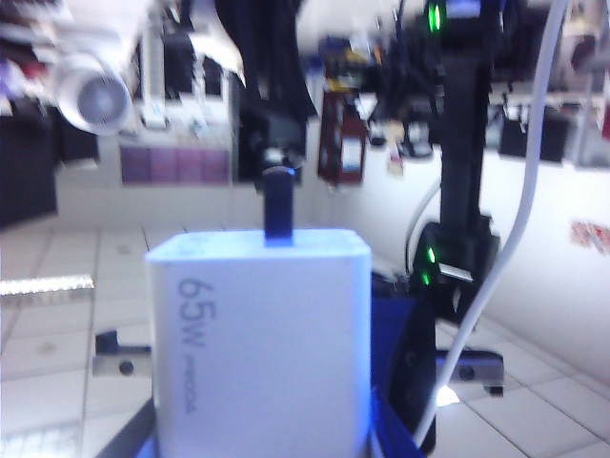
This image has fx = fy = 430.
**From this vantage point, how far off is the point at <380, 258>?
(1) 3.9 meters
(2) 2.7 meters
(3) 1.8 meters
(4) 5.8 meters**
(4) 5.8 meters

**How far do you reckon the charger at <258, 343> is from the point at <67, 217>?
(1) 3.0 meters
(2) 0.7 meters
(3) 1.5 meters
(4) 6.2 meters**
(4) 6.2 meters

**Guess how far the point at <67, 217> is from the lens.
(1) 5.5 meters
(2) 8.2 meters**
(1) 5.5 meters

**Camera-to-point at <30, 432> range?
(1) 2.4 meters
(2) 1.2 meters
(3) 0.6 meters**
(1) 2.4 meters

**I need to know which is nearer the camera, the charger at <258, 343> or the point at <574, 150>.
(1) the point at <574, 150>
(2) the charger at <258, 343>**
(2) the charger at <258, 343>

